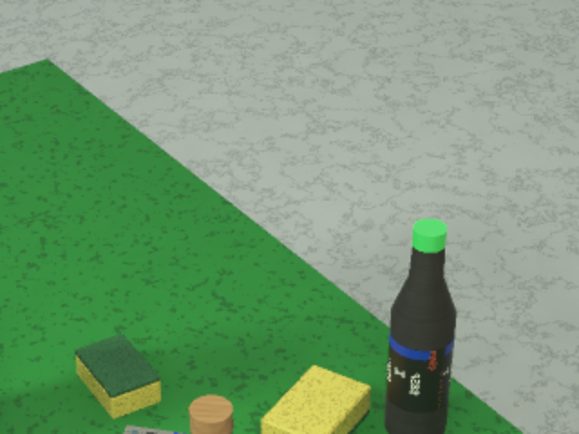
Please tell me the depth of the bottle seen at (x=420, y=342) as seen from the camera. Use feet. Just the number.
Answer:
4.5
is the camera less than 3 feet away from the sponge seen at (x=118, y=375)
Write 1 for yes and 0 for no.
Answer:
0
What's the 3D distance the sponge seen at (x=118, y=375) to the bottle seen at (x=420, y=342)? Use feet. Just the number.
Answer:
1.0
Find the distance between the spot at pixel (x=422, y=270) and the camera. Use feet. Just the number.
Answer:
4.4
